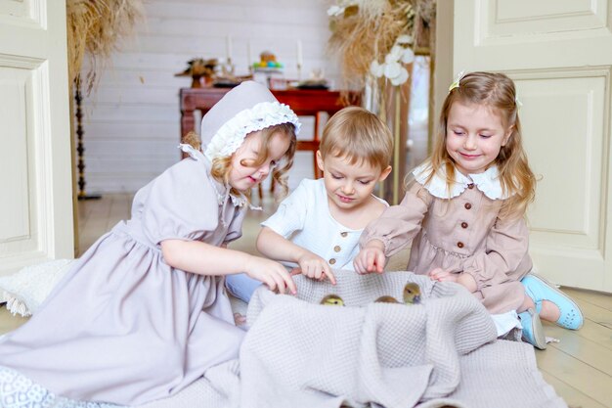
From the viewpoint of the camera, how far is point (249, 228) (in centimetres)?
367

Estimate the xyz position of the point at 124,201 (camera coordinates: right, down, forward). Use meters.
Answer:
(-1.40, -0.02, 5.05)

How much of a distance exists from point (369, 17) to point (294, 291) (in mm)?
2253

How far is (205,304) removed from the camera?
156 cm

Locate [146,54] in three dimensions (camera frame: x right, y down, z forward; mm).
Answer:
(-1334, -1248, 5477)

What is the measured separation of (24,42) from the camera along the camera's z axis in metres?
2.04

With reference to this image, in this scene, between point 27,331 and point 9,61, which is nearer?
point 27,331

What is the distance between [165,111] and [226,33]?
0.85 metres

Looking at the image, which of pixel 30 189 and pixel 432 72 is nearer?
pixel 30 189

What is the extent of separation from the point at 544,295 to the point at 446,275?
13.0 inches

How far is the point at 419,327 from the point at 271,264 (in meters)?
0.32

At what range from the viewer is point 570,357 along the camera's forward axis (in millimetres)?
1562

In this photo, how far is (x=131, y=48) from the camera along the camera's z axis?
5176 millimetres

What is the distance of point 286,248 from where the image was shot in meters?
1.70

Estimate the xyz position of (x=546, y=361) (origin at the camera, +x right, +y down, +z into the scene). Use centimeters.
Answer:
(56, 37, 153)

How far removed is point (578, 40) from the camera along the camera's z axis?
7.07 feet

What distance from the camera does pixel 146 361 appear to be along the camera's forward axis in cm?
126

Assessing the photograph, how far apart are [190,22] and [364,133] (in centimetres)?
428

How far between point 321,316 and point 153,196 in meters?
0.46

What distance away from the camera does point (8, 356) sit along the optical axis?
4.09 ft

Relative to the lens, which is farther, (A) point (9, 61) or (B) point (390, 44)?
(B) point (390, 44)

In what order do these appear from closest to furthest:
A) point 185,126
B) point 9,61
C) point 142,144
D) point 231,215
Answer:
point 231,215 < point 9,61 < point 185,126 < point 142,144

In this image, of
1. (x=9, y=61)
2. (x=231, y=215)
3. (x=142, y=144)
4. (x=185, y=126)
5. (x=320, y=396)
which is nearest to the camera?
(x=320, y=396)
